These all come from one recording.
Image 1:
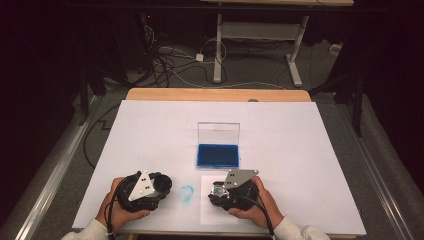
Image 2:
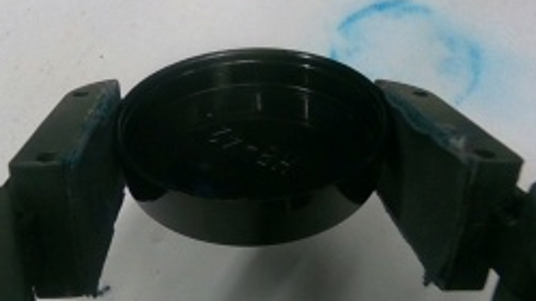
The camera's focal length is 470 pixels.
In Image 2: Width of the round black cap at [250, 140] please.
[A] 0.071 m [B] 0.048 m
B
